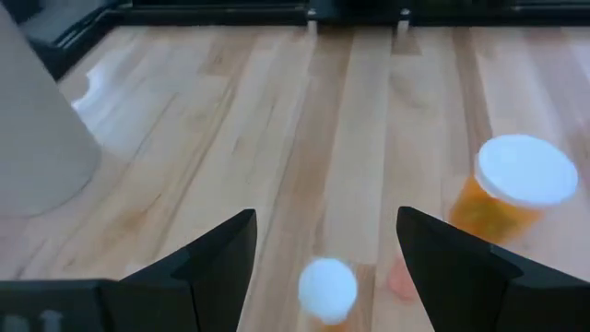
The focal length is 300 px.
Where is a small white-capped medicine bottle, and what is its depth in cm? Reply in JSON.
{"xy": [328, 290], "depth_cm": 13.9}
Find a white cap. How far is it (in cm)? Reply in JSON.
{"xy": [519, 183], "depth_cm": 15.7}
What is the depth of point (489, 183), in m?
0.161
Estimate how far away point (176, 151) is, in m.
0.282
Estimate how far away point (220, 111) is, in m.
0.310
